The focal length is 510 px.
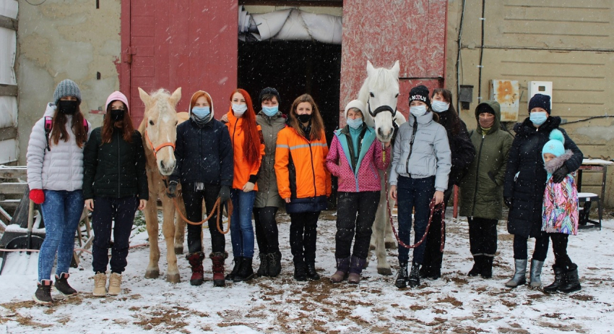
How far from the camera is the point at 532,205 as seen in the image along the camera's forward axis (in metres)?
4.20

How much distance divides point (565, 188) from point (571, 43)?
200 inches

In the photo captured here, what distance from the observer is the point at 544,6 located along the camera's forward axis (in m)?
8.18

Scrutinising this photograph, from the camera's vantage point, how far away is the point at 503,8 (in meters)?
8.16

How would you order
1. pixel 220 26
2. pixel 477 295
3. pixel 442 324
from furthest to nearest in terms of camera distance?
1. pixel 220 26
2. pixel 477 295
3. pixel 442 324

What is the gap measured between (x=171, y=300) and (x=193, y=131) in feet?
4.57

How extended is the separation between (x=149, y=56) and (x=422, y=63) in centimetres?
415

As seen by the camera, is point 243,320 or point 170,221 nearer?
point 243,320

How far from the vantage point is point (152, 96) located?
432 centimetres

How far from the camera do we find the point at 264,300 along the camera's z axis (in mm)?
4016

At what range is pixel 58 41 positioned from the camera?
7.69 metres

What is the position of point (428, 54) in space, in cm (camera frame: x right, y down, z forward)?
(186, -172, 781)

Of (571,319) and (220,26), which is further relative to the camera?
(220,26)

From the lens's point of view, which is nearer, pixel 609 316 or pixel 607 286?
pixel 609 316

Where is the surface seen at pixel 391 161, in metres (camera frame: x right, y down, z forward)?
(0.77, -0.05, 4.65)

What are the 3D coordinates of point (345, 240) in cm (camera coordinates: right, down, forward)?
(34, 64, 450)

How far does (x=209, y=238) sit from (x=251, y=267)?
1893 mm

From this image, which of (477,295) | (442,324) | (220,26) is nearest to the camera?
(442,324)

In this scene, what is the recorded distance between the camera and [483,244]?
4691 mm

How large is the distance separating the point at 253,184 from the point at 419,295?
166cm

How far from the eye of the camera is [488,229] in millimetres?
4621

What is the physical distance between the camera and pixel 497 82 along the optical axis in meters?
8.09

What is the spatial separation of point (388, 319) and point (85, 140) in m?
2.69
